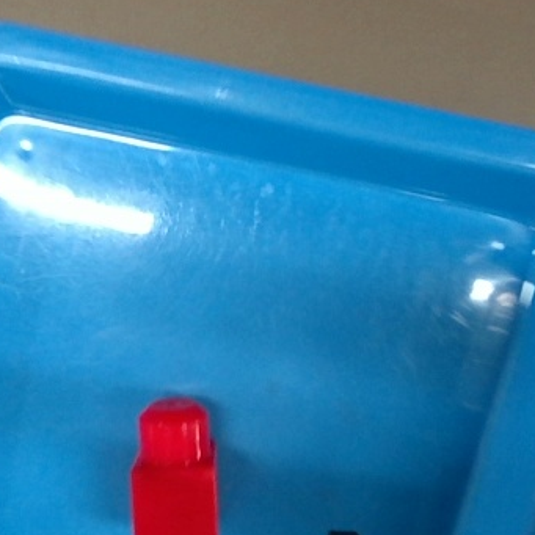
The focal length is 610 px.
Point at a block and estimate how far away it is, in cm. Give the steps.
Pixel: (176, 485)
Edge pixels: (131, 480), (217, 480)
Span in the image = 217 - 131 = 86 px
Physical span ≈ 3.1 cm
Distance from the camera = focal length × physical span / span in the image = 610 × 3.1 / 86 = 22.0 cm
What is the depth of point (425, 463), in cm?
24.7
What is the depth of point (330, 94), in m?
0.202
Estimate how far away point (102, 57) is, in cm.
20.6
